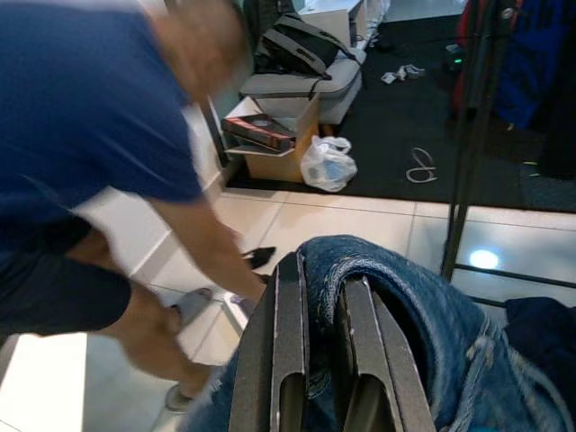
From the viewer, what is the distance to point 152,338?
701 millimetres

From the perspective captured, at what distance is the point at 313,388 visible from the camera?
90 millimetres

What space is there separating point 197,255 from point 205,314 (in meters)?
0.616

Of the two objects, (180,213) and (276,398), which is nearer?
(276,398)

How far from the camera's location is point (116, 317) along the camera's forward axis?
1.945 feet

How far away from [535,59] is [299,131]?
0.847 metres

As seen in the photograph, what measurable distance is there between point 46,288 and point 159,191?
21.4 cm

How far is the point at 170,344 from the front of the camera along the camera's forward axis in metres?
0.770

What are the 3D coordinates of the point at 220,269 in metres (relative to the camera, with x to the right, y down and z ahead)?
(-0.109, 0.085, 0.565)

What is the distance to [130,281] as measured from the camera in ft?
2.098

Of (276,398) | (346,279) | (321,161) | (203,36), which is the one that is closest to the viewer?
(276,398)

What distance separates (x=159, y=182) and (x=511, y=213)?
114.2 centimetres

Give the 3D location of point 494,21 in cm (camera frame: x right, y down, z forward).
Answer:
(24.2, -23.0, 43.1)

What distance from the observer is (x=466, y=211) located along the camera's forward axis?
0.618 meters

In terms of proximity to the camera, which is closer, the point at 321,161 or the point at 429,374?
the point at 429,374

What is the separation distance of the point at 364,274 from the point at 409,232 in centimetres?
115.0

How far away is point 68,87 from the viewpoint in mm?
359

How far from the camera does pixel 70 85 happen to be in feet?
1.180

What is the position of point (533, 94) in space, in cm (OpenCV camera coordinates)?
(40.4, -20.1, 60.4)

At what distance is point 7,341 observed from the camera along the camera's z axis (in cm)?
110.2

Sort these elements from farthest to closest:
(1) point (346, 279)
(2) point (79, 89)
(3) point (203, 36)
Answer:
(3) point (203, 36), (2) point (79, 89), (1) point (346, 279)

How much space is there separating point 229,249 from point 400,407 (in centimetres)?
50.6

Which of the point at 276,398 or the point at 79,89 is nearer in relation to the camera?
the point at 276,398
